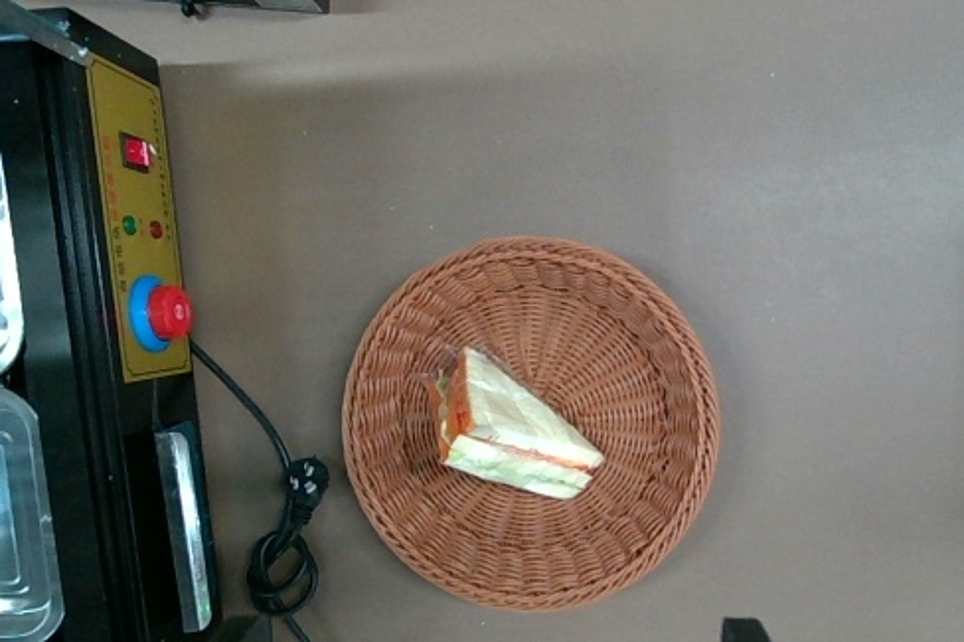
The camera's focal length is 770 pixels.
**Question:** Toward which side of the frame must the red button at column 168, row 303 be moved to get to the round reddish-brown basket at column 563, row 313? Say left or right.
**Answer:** Right.

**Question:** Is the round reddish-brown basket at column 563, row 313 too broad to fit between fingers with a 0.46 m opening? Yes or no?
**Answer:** No.

